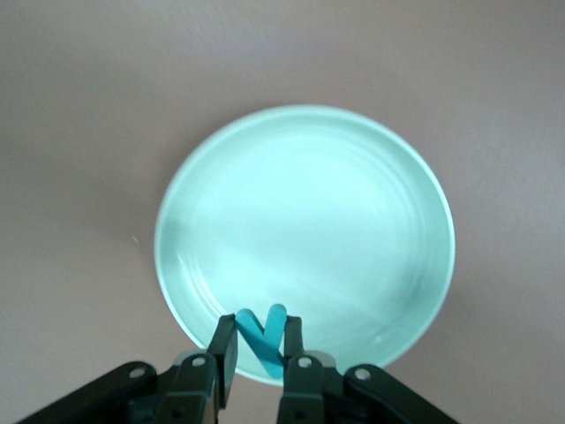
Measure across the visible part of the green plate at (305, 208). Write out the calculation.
Physical size ~ 19.5 cm
Edges: (160, 207), (454, 261)
Size in pixels = sqrt((454 - 160)**2 + (261 - 207)**2) = 299 px
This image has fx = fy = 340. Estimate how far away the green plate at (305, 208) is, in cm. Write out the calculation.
Depth = focal length * physical size / size in pixels = 340 * 19.5 / 299 = 22.2 cm
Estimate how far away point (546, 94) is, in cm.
22.0
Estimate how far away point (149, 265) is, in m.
0.26
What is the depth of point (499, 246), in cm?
24.6
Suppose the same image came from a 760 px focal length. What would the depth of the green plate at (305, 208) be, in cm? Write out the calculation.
Depth = focal length * physical size / size in pixels = 760 * 19.5 / 299 = 49.6 cm
